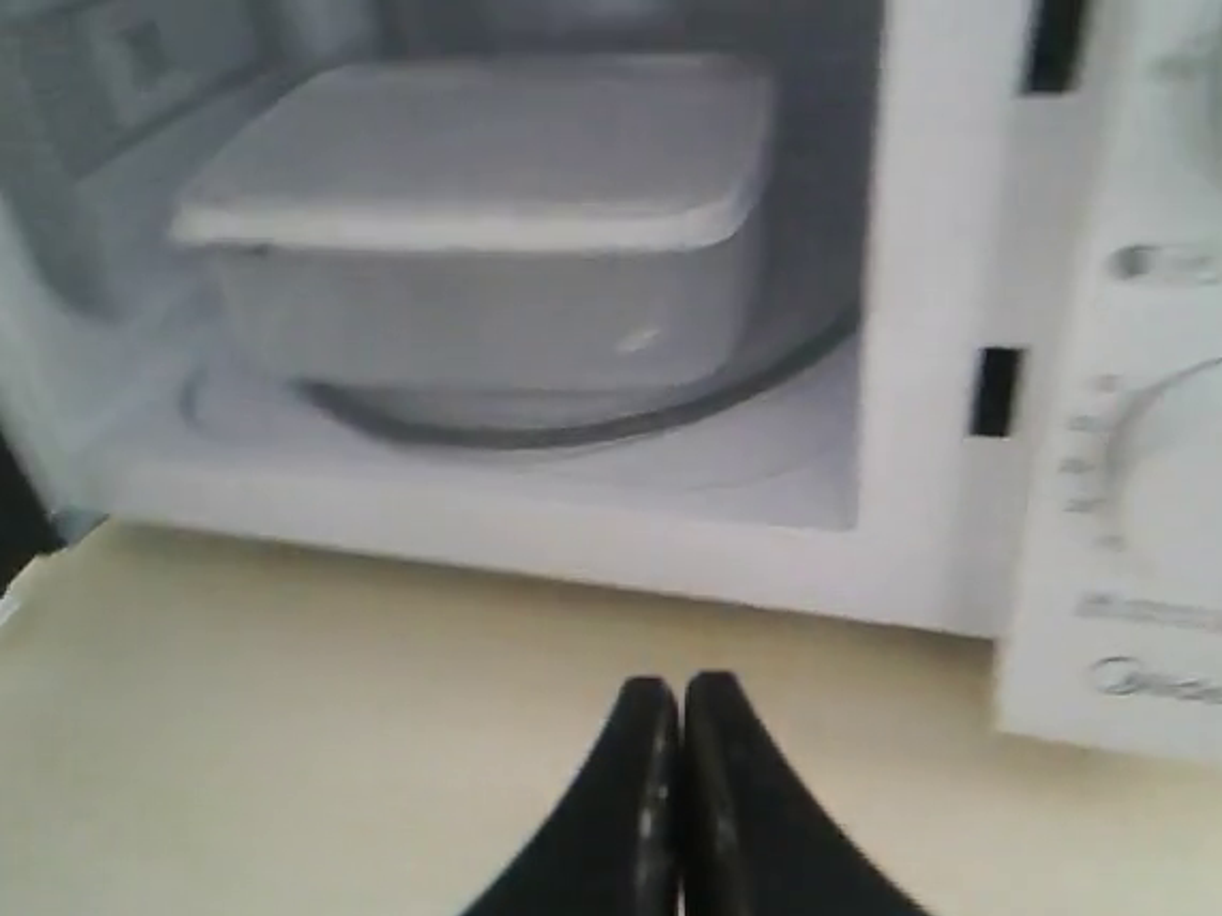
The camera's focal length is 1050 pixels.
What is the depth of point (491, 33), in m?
0.523
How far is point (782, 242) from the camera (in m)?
0.384
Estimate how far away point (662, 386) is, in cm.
34.9
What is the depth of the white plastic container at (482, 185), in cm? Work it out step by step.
True size ≈ 17.2 cm
Opposite edges: (206, 250), (765, 232)
Size in the image = √((765 - 206)² + (250 - 232)²) = 559 px
Distance = focal length × true size / size in the image = 1050 × 17.2 / 559 = 32.3 cm
